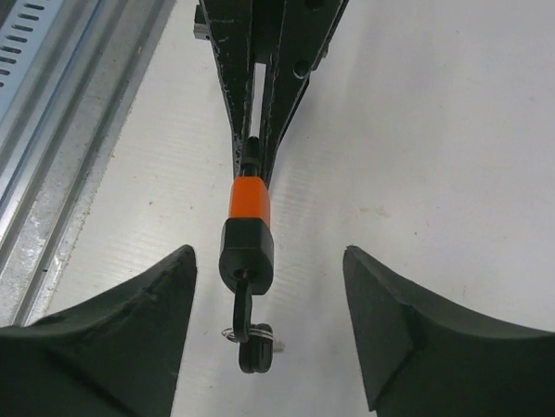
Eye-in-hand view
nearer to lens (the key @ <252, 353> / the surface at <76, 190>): key @ <252, 353>
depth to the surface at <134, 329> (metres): 0.078
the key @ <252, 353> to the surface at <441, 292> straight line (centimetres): 16.0
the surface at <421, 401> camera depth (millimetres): 71
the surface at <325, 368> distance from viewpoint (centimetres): 23.1
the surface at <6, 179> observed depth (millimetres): 258
